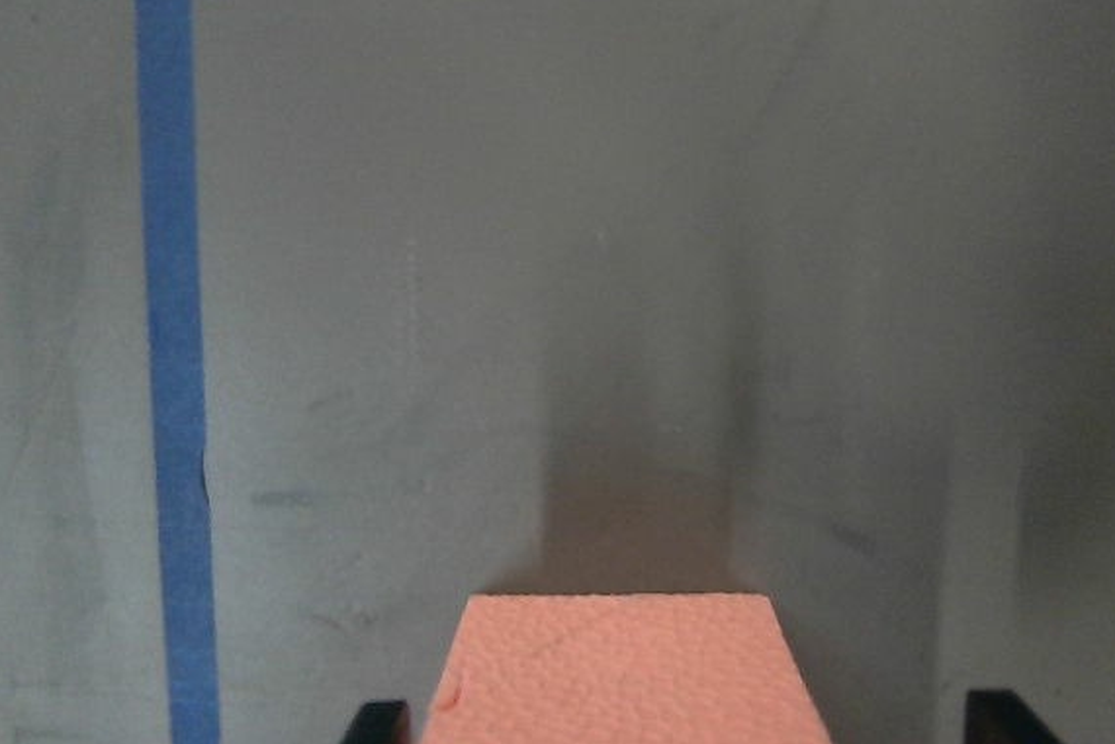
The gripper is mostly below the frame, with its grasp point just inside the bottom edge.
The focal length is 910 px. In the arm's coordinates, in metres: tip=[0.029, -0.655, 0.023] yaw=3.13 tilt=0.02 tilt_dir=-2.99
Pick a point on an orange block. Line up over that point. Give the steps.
Orange block: at (603, 723)
Spot straight below the gripper: (682, 716)
Gap right in the picture ≈ -0.014 m
Gap up in the picture ≈ 0.013 m
Picture right, in the arm's axes = (cos(yaw), sin(yaw)) = (cos(3.13), sin(3.13)) = (-1.000, 0.012)
Picture up, in the arm's axes = (-sin(yaw), cos(yaw)) = (-0.012, -1.000)
Move = gap right * picture right + gap up * picture up = -0.014 * (-1.000, 0.012) + 0.013 * (-0.012, -1.000) = (0.014, -0.013) m
Goal = tip + move = (0.029, -0.655) + (0.014, -0.013) = (0.043, -0.668) m
Length of the move = sqrt(0.014^2 + (-0.013)^2) = 0.019 m
Already lined up (within 0.02 m)? 0.019 < 0.02, so yes
